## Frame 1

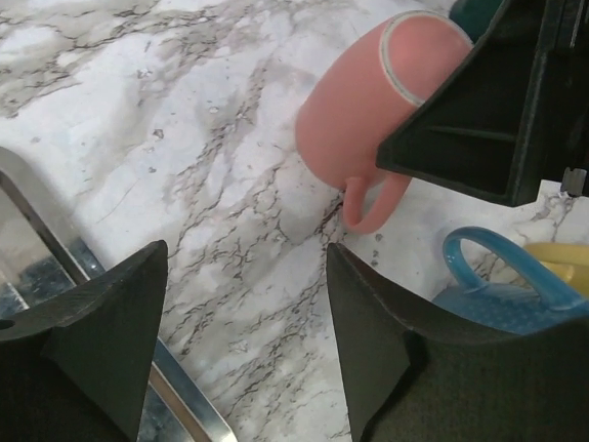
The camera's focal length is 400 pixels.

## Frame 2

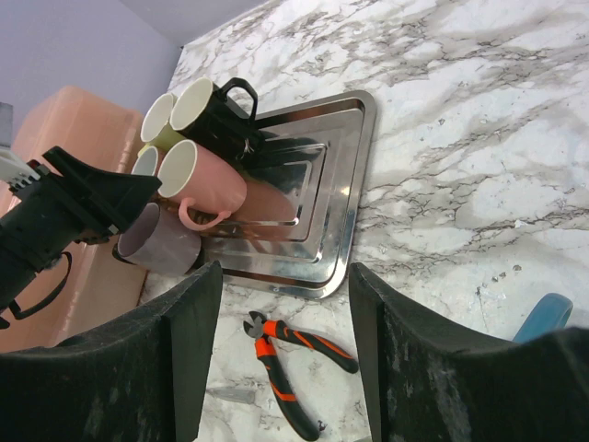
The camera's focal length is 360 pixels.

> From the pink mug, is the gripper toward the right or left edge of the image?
right
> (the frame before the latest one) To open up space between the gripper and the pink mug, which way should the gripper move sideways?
left
